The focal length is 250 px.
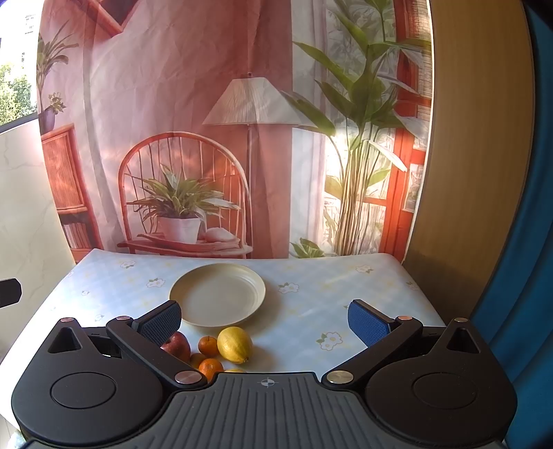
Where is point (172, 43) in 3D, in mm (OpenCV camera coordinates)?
(-231, -505, 477)

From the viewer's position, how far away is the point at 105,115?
572mm

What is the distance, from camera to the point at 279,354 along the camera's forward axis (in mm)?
400

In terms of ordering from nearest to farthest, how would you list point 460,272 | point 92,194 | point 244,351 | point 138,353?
point 138,353 → point 244,351 → point 460,272 → point 92,194

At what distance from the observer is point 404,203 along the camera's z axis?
0.67 meters

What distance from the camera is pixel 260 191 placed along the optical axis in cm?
68.4

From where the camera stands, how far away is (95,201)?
0.71 m

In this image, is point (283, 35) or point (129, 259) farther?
point (129, 259)

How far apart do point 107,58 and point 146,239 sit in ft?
1.95

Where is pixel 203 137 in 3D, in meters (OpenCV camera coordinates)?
(-0.155, -0.269, 0.610)

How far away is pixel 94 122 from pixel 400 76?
85.4cm

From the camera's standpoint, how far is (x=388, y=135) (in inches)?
22.81

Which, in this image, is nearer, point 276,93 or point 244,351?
point 244,351

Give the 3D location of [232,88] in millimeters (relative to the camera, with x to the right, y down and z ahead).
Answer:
(-76, -375, 543)

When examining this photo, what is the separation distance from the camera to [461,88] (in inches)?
16.84

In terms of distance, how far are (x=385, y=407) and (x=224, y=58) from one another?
0.68 meters

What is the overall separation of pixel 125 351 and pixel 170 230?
73.0 centimetres

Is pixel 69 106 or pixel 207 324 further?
pixel 69 106

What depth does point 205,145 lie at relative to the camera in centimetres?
61.9

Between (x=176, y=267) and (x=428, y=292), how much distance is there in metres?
0.78

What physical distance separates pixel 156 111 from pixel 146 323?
0.65 metres

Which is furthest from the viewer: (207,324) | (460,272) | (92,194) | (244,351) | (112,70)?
(92,194)

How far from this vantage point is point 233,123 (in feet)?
1.94
